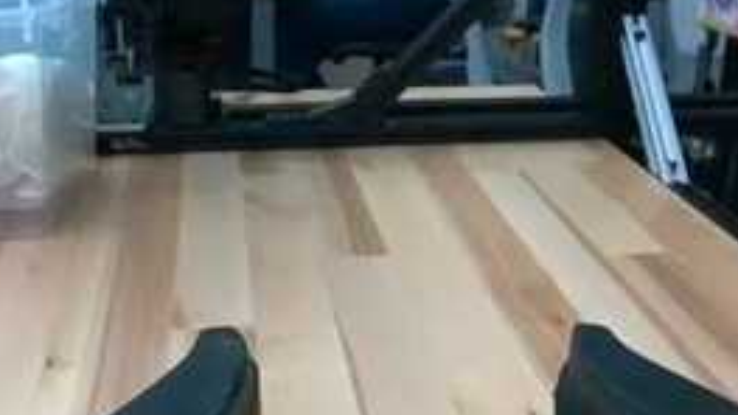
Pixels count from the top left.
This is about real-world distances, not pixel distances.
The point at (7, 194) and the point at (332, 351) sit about 26 cm from each other.
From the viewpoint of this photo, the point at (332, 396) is 42 cm away.
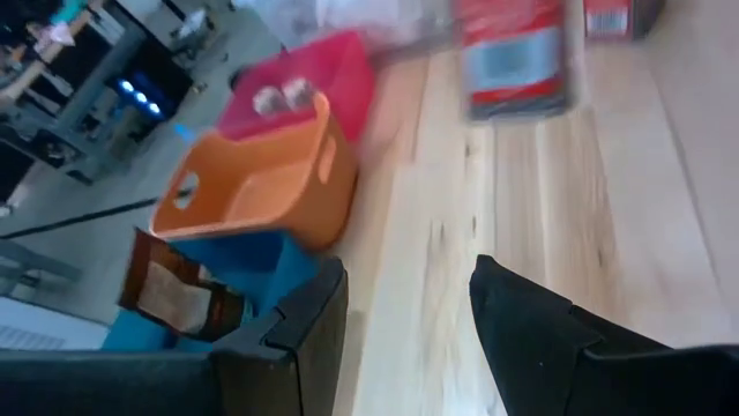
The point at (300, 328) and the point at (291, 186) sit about 38 cm from each other.
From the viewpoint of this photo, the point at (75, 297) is 236 cm away.
